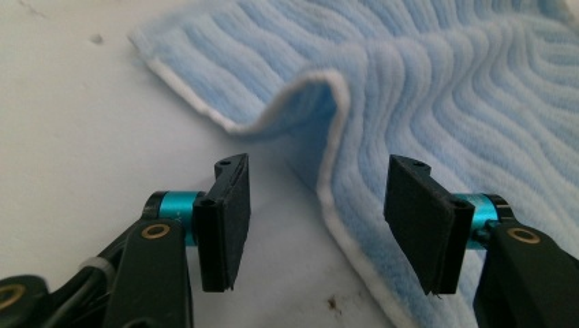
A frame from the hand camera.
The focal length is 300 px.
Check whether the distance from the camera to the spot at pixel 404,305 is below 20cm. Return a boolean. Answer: true
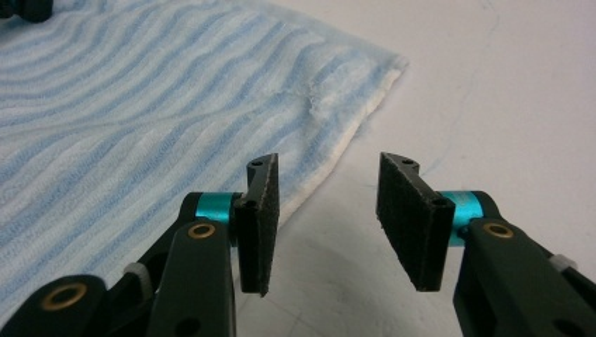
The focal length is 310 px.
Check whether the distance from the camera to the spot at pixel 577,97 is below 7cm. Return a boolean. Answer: false
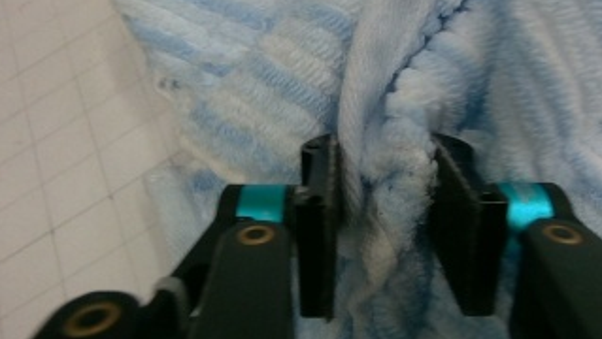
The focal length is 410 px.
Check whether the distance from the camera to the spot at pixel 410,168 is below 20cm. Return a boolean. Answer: true
